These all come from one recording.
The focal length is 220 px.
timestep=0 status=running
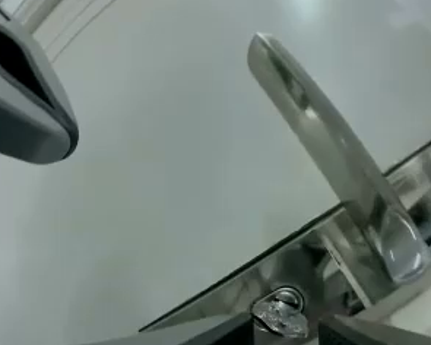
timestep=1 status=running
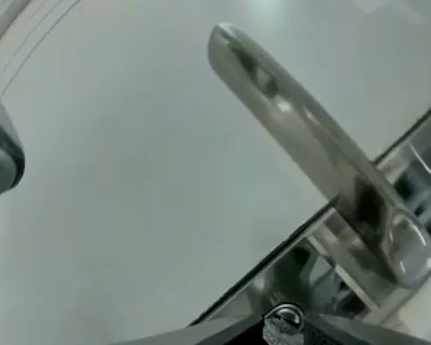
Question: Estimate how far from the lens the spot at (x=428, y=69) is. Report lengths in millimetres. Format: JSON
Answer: {"result_mm": 115}

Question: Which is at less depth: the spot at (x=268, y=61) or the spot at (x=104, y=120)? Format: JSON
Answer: {"result": "spot at (x=268, y=61)"}

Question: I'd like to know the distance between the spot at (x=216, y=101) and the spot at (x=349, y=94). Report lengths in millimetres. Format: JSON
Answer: {"result_mm": 95}

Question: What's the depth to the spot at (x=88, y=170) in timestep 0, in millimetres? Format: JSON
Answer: {"result_mm": 231}

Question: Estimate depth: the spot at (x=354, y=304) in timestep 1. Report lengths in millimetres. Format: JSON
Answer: {"result_mm": 95}

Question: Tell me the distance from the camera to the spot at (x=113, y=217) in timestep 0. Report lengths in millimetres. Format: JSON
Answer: {"result_mm": 204}

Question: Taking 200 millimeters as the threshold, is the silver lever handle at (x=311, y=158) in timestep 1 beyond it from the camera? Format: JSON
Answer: {"result": false}

